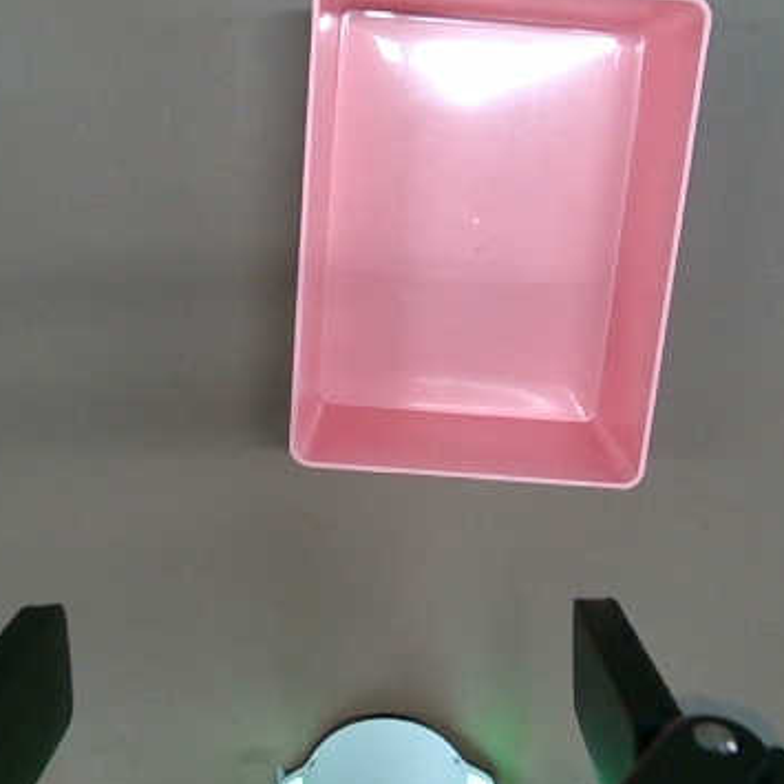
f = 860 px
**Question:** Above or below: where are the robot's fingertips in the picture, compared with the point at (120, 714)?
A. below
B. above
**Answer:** B

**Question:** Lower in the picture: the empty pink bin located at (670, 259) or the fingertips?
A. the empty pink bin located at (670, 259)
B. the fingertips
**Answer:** B

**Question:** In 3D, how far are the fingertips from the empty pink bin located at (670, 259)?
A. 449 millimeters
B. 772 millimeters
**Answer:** A

